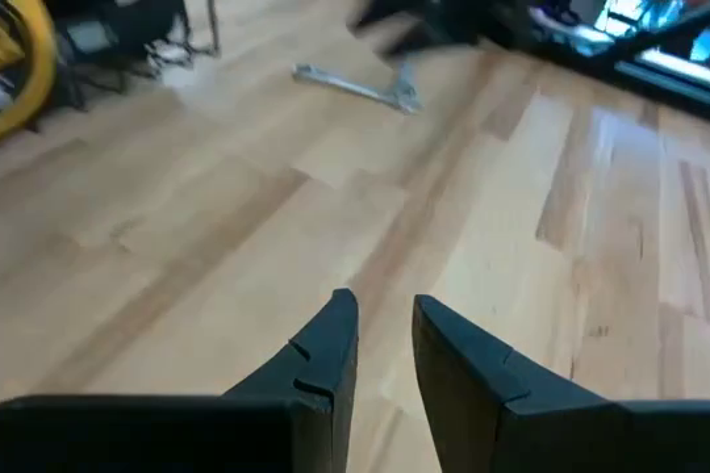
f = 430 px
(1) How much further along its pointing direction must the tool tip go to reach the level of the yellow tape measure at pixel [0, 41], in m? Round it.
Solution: 0.08 meters or so.
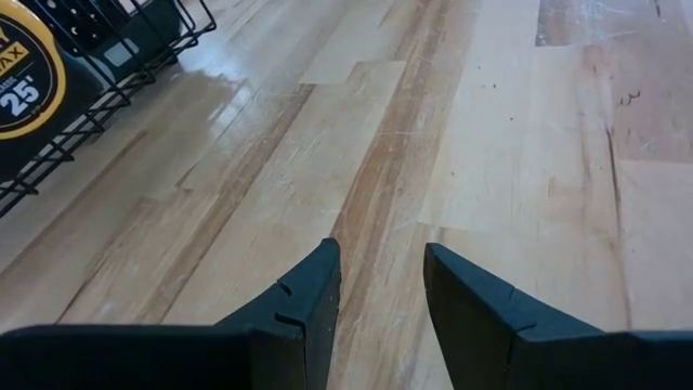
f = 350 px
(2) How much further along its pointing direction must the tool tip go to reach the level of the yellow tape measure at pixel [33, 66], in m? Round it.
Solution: 0.09 meters or so.
